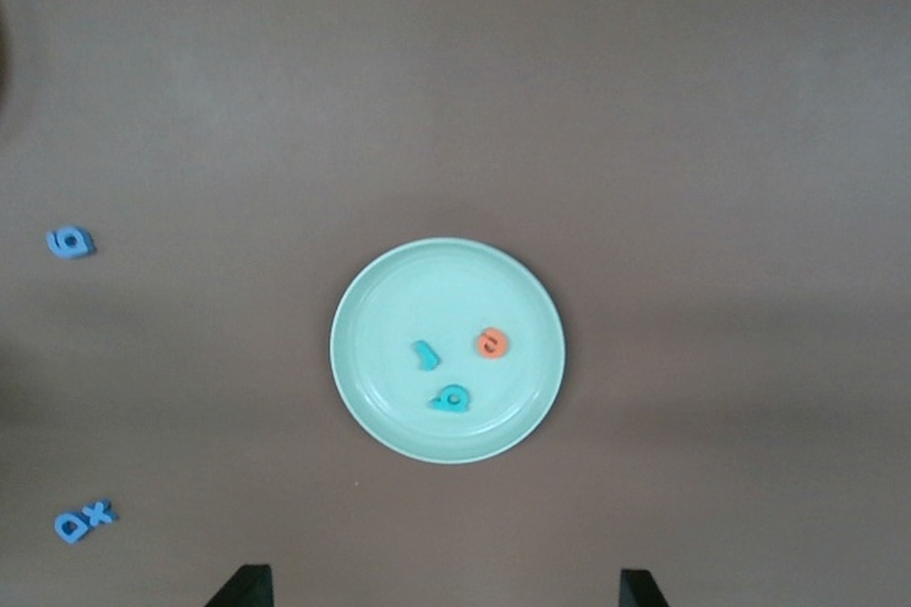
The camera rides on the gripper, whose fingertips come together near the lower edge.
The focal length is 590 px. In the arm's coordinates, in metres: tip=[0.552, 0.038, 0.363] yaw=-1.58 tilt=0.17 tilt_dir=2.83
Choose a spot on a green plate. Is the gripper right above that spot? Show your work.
Green plate: pixel (517, 413)
Going straight down, the gripper lands at: (494, 323)
Gap right in the image ≈ 0.021 m
Gap up in the image ≈ -0.081 m
Image right, in the arm's axes = (cos(yaw), sin(yaw)) = (cos(-1.58), sin(-1.58)) = (-0.009, -1.000)
Image up, in the arm's axes = (-sin(yaw), cos(yaw)) = (1.000, -0.009)
Move = gap right × image right + gap up × image up = 0.021 × (-0.009, -1.000) + (-0.081) × (1.000, -0.009) = (-0.081, -0.020) m
Goal = tip + move = (0.552, 0.038) + (-0.081, -0.020) = (0.471, 0.018) m
Distance to move = √((-0.081)² + (-0.020)²) = 0.083 m
Lined up (within 0.02 m)? 0.083 ≥ 0.02, so no
